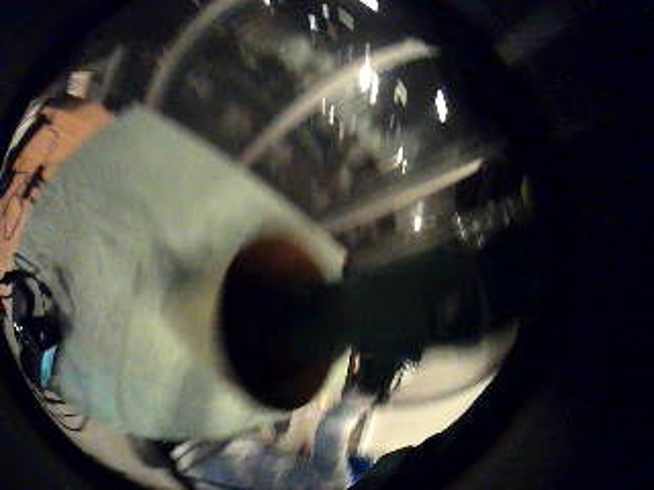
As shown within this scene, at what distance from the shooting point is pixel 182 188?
1.156ft

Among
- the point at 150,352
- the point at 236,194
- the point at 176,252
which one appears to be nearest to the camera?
the point at 150,352

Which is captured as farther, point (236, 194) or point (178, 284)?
point (236, 194)

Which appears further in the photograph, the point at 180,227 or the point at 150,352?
the point at 180,227

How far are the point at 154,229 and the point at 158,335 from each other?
22.2cm

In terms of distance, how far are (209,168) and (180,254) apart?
0.886ft

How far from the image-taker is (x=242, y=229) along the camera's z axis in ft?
1.371

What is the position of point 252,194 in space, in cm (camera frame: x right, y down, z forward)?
(-8.6, -17.0, 47.4)

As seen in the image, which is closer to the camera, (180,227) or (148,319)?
(148,319)

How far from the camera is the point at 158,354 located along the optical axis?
213 mm

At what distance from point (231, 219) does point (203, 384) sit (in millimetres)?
394

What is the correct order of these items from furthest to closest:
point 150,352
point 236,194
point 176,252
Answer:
point 236,194 → point 176,252 → point 150,352

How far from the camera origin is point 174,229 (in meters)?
0.318

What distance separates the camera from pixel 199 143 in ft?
1.358

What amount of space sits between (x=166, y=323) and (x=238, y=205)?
1.123 ft

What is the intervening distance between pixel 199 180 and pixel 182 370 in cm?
45.5

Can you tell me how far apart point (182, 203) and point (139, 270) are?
18.8 centimetres

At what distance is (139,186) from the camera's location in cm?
28.6

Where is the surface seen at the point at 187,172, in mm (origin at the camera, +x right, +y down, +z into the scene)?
(-255, -212, 369)

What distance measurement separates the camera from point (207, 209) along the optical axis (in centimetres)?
37.8

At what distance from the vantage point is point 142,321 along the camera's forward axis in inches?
8.66

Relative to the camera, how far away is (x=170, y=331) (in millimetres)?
245

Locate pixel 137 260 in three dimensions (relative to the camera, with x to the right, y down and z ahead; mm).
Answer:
(-288, 22, 251)
